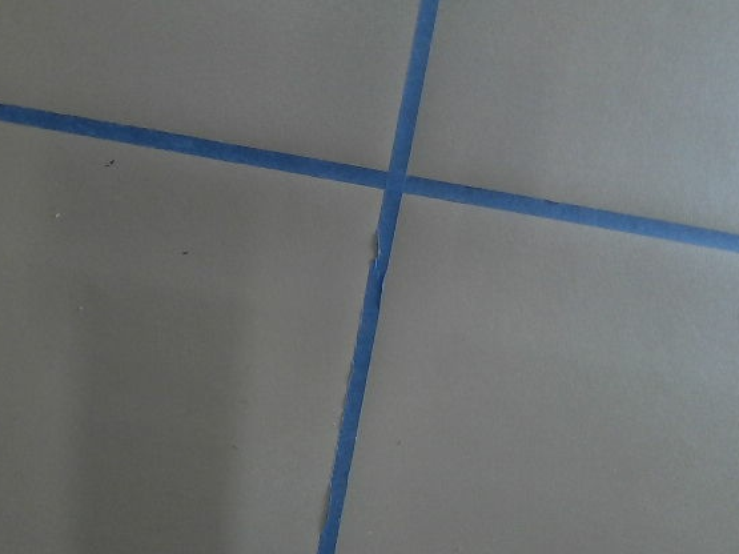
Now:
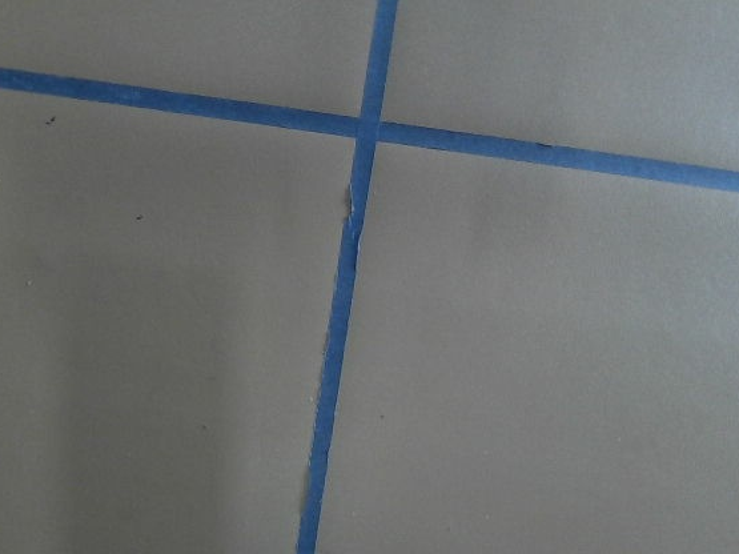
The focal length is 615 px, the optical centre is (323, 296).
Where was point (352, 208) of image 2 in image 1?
[378, 251]
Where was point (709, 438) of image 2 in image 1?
[696, 472]
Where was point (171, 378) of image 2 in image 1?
[206, 401]
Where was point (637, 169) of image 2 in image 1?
[634, 226]
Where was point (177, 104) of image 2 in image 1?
[225, 153]
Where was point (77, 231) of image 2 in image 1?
[128, 263]
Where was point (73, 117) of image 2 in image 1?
[131, 161]
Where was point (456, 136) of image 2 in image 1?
[473, 191]
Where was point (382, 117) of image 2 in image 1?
[408, 172]
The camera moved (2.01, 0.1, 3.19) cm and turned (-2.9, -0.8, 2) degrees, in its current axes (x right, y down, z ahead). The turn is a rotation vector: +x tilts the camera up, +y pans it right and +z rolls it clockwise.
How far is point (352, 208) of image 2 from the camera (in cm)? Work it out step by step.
In image 1: (378, 251)
Lens distortion: small
With the camera's turn undone = (378, 251) rotated by (2.9, 0.8, -2) degrees = (385, 217)
Disparity in x = 385 - 352 = 33 px
Pixels from centre = 385 - 323 = 62 px
Depth = (focal length * move right - pixels from centre * move ahead) / disparity = (615 * 2.01 - 62 * 3.19) / 33 = (1236.15 - 197.78) / 33 = 1038.37 / 33 = 31.5 cm
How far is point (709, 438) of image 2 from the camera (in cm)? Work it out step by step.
In image 1: (696, 472)
Lens distortion: small
With the camera's turn undone = (696, 472) rotated by (2.9, 0.8, -2) degrees = (708, 427)
Disparity in y = 427 - 438 = -11 px
Pixels from centre = 427 - 296 = 131 px
Depth = (focal length * move down - pixels from centre * move ahead) / disparity = (615 * 0.1 - 131 * 3.19) / (-11) = (61.5 - 417.89) / (-11) = -356.39 / (-11) = 32.4 cm
